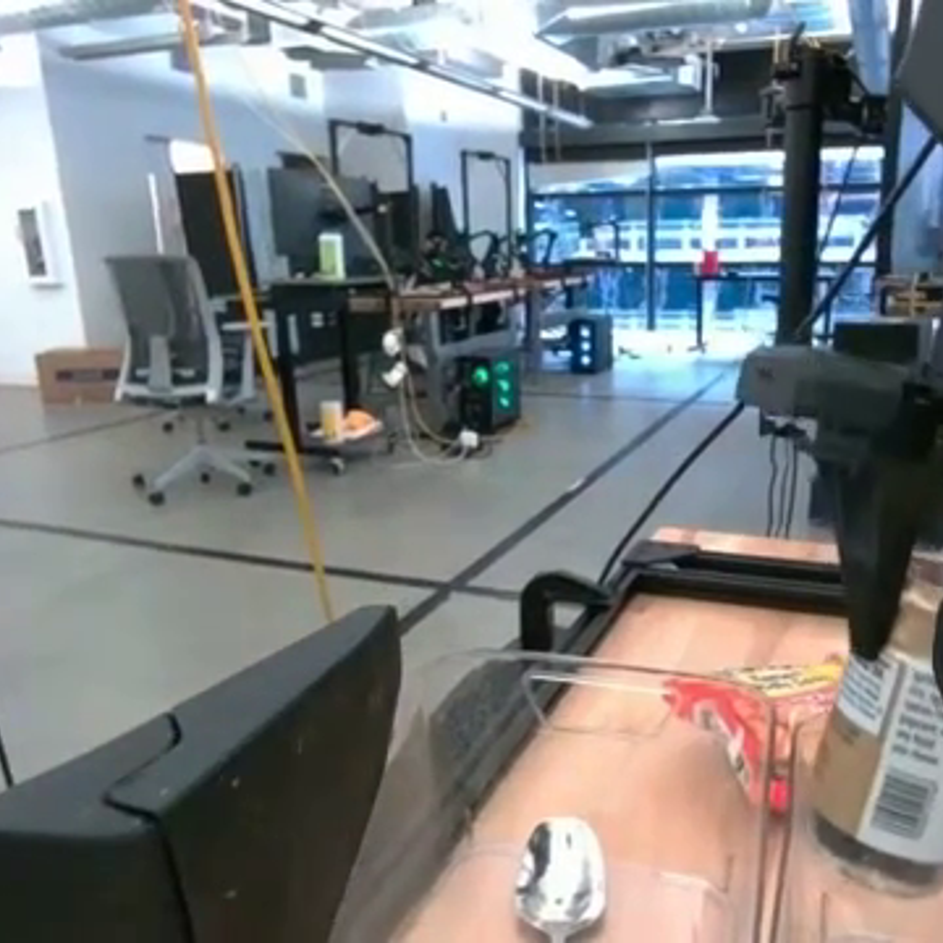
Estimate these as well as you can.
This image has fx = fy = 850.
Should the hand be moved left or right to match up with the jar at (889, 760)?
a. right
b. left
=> a
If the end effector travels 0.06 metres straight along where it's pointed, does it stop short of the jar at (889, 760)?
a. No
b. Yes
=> b
